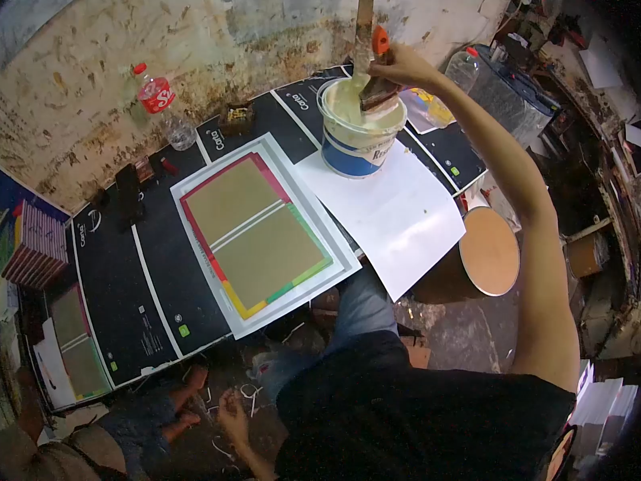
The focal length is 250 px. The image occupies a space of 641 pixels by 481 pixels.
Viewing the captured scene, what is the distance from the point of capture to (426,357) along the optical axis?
64.1 cm

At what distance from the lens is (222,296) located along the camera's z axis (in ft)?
1.689

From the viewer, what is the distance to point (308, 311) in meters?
1.317

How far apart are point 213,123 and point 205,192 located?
0.872 feet

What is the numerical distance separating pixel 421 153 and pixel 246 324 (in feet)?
2.168

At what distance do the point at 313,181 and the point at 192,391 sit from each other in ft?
4.234

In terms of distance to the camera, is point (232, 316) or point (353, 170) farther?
point (353, 170)

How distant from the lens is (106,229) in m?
0.556

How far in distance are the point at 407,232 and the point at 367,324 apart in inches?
9.83

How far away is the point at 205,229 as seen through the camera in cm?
58.7

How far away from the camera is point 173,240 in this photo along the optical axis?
0.552 meters

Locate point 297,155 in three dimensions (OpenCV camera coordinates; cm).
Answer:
(-5.9, -22.5, 62.6)

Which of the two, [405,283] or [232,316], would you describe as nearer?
[232,316]

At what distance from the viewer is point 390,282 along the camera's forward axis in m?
0.590

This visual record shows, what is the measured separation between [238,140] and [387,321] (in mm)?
636

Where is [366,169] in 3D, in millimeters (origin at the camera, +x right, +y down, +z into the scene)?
(115, -172, 575)

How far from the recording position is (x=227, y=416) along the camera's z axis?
0.406m

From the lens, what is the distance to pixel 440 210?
2.003 ft

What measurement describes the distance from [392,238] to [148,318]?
2.151 ft

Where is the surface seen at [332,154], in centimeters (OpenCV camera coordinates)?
(3.1, -20.7, 57.1)
